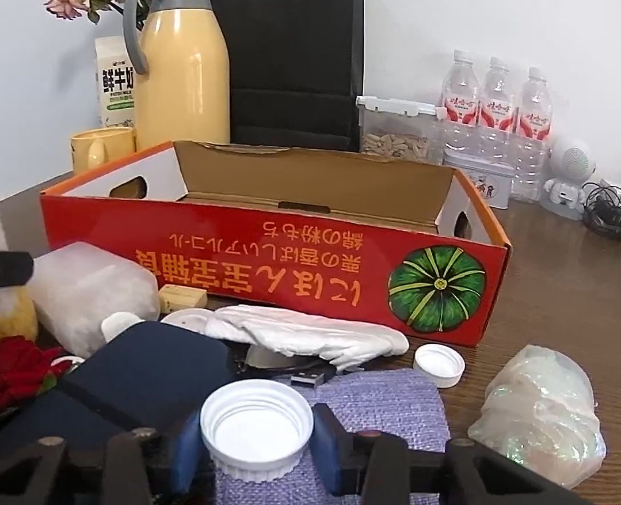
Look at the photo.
(1) Given 0.2 m, is the spot at (589,287) nearer the camera than that?
a) No b) Yes
Solution: a
(2) As seen in the photo, which lies farther from the camera: the spot at (610,460) or the spot at (313,181)?
a) the spot at (313,181) b) the spot at (610,460)
Solution: a
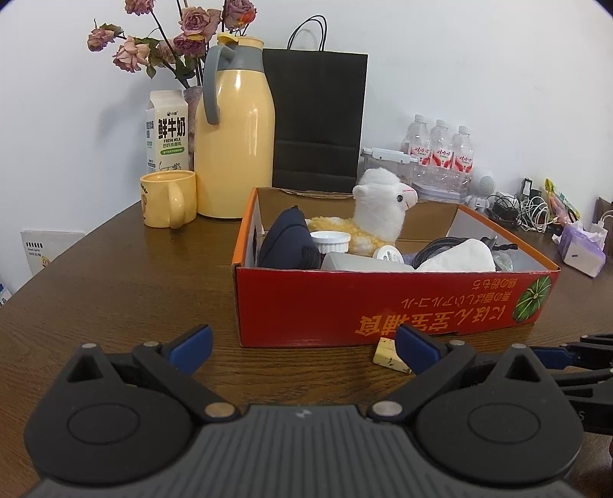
(3) Given 0.3 m, is the spot at (258,354) nearer the camera than that?
a) No b) Yes
Solution: b
(4) As seen in the photo, which lies farther from the camera: the spot at (76,208) or the spot at (261,69)?
a) the spot at (261,69) b) the spot at (76,208)
Solution: b
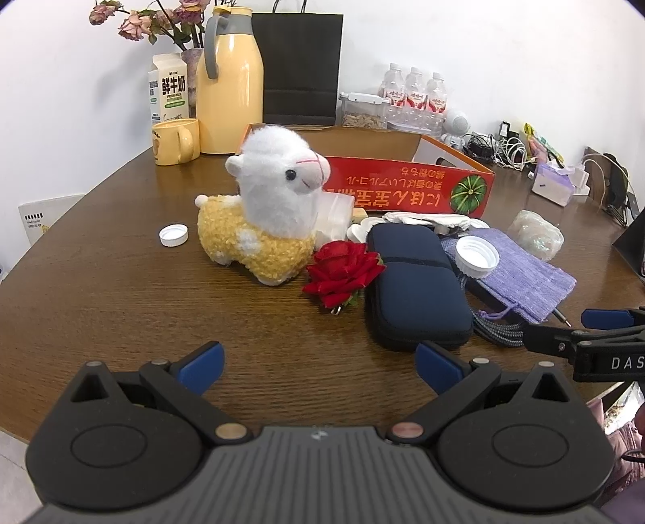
(5) Given 0.2 m, is the spot at (360,233) nearer the camera than that?
a) Yes b) No
Solution: b
(6) As seen in the photo, which lies farther from the camera: the spot at (396,190) or the spot at (431,95)?
a) the spot at (396,190) b) the spot at (431,95)
Solution: b
